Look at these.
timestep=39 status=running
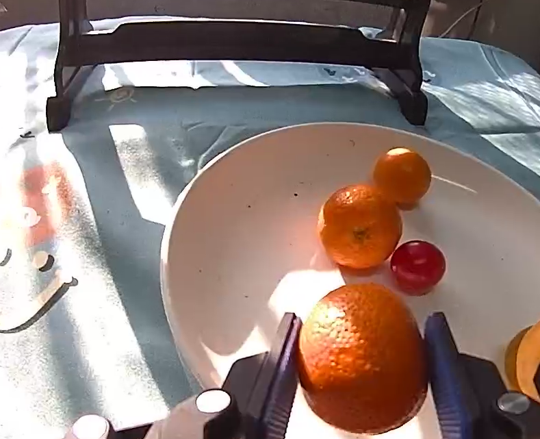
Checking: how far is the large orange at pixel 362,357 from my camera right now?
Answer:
Approximately 97mm
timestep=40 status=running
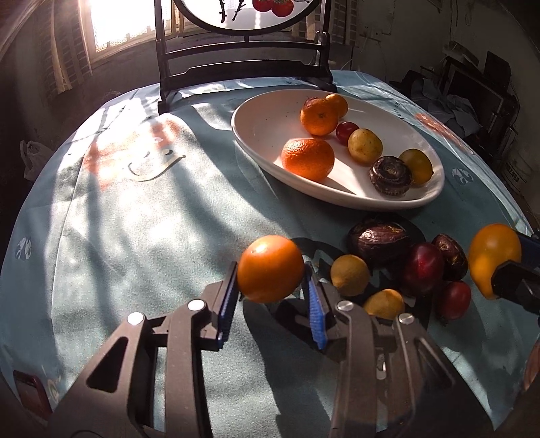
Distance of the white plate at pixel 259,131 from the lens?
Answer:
Approximately 232mm
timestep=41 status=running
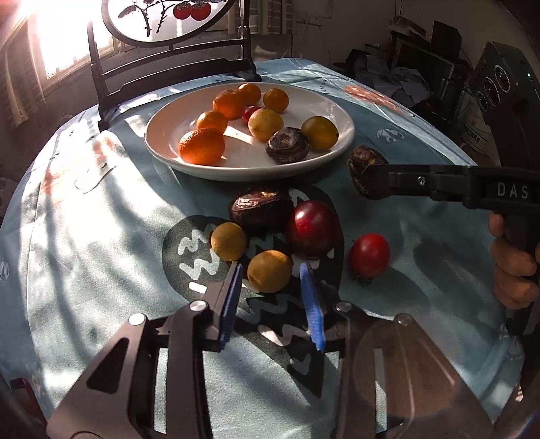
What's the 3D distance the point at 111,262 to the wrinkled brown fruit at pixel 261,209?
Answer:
Approximately 132mm
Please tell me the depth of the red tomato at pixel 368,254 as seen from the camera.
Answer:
Approximately 124mm
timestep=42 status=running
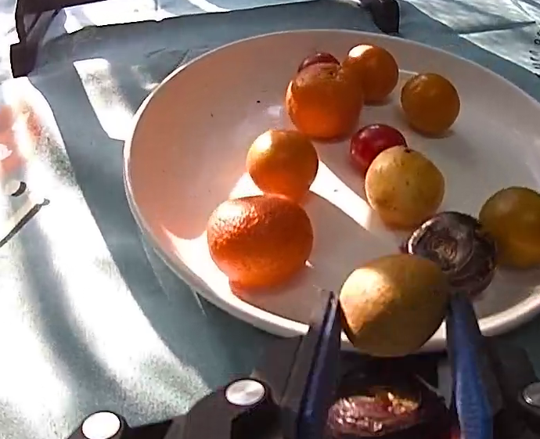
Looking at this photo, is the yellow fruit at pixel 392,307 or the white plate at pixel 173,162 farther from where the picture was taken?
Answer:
The white plate
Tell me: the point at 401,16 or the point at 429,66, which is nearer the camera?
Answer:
The point at 429,66
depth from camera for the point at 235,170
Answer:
Approximately 269mm
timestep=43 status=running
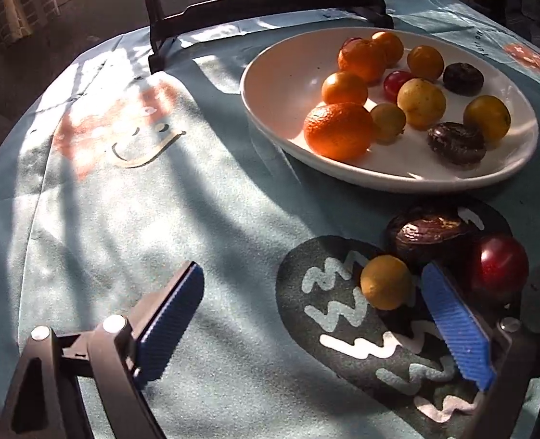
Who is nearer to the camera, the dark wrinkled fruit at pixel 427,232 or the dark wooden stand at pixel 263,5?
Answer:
The dark wrinkled fruit
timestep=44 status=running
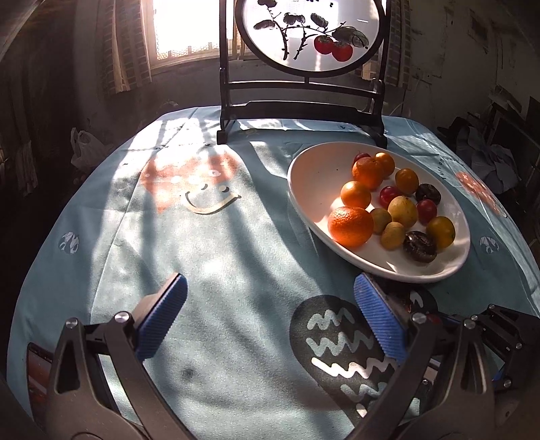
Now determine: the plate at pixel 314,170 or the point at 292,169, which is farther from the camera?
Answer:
The plate at pixel 314,170
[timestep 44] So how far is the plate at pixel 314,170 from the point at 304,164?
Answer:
Approximately 20mm
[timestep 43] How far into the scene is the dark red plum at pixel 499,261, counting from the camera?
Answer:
Approximately 107mm
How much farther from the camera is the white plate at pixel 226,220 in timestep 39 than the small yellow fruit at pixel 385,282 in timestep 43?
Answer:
118mm
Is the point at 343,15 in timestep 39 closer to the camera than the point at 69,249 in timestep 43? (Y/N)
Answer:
N
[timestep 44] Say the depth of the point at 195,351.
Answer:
Approximately 127mm
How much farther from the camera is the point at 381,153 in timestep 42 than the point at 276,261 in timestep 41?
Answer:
109mm
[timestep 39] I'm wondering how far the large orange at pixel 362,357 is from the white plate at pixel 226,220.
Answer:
Approximately 160mm
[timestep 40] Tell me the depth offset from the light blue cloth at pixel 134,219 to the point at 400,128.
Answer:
Approximately 95mm
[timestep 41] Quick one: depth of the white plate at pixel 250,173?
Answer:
Approximately 151mm
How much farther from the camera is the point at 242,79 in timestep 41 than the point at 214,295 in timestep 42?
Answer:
237mm
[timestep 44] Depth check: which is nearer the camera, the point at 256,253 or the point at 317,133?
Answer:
The point at 256,253
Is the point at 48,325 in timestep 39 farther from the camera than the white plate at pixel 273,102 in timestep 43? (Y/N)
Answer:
N
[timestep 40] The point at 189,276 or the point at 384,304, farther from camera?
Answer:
The point at 189,276
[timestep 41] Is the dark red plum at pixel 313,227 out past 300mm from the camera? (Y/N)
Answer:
N
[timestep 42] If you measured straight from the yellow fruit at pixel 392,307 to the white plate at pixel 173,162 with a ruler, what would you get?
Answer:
Approximately 178mm
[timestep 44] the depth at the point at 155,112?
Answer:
Approximately 916mm
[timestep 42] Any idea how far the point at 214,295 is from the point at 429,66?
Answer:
Approximately 242mm
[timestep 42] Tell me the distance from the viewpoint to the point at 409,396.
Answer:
Approximately 153mm
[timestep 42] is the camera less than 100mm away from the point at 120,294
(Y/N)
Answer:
N
